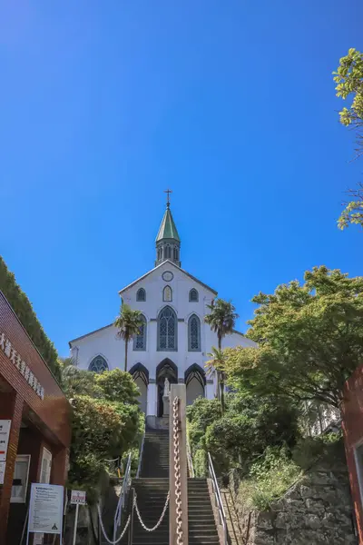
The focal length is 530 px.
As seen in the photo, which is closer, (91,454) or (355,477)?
(355,477)

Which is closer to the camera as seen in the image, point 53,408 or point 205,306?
point 53,408

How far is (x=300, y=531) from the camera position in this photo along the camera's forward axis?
13.8m

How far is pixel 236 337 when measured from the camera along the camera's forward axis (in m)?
44.3

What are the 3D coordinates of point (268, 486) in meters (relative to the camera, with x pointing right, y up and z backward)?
(2.36, -5.82, -14.51)

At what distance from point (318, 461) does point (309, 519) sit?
1574 millimetres

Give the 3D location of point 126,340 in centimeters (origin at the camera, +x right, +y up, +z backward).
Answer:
(-412, -508, -4000)

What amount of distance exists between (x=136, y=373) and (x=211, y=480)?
27708 mm

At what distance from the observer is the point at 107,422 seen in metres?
16.5

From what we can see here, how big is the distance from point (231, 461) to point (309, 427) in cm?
392

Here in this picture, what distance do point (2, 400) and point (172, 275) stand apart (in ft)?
124

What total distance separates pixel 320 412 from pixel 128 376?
1504cm

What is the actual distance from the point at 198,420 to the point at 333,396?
38.9ft

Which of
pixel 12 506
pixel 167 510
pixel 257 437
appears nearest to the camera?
pixel 12 506

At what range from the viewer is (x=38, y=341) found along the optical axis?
45.4ft

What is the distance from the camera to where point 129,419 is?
65.1 feet

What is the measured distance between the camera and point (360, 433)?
43.5ft

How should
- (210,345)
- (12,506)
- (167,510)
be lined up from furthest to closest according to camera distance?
(210,345) → (167,510) → (12,506)

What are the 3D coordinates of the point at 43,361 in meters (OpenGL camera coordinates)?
(-3.25, -2.10, -12.50)

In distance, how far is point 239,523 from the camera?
1491 centimetres

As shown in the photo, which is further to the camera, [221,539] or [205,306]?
[205,306]

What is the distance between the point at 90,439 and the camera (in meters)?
16.6

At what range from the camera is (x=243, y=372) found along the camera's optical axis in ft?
51.0
